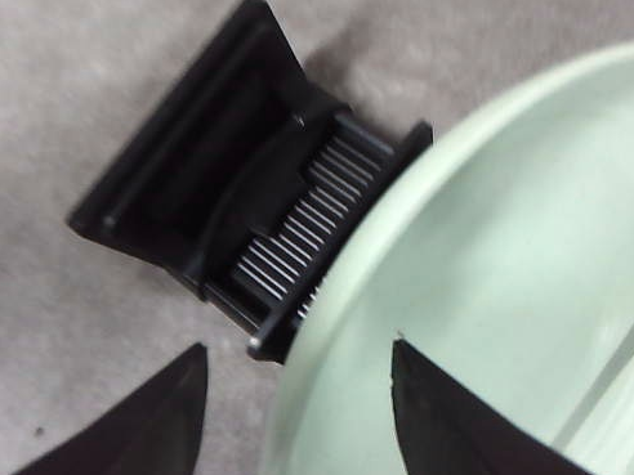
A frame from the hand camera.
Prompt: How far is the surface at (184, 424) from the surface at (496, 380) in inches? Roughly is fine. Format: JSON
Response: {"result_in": 4}

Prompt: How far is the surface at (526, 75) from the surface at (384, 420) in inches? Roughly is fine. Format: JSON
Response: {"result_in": 8}

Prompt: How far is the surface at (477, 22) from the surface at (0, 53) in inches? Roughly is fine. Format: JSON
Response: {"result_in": 11}

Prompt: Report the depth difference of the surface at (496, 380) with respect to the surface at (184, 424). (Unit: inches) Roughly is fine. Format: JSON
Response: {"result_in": 3}

